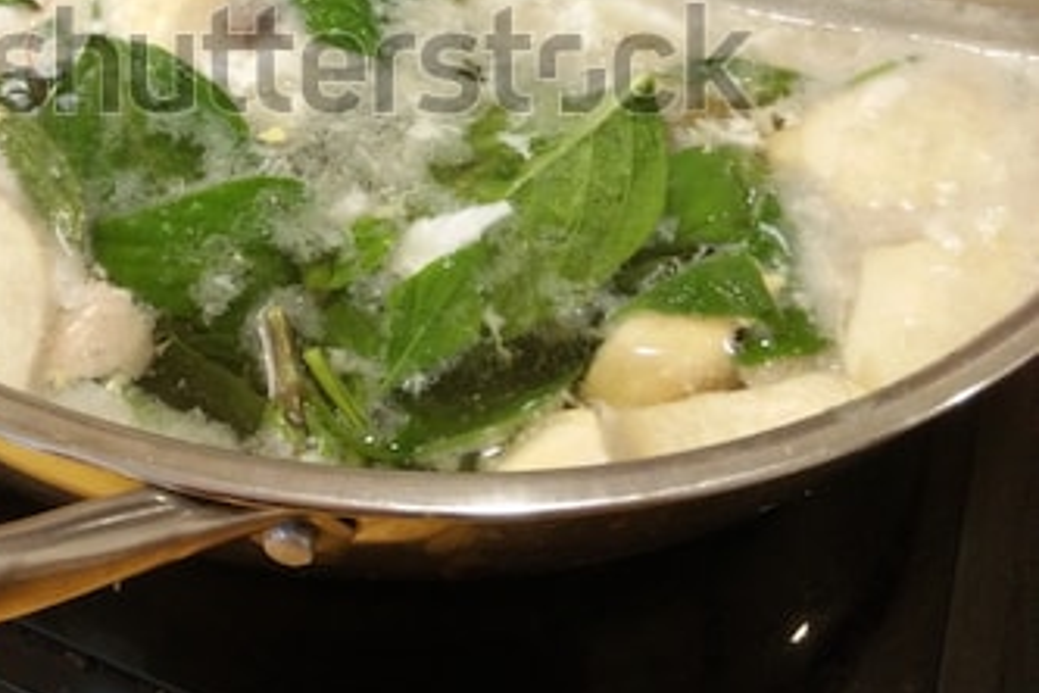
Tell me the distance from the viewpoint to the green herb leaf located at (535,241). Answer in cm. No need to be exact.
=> 50 centimeters
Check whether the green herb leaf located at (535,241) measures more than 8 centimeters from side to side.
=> No
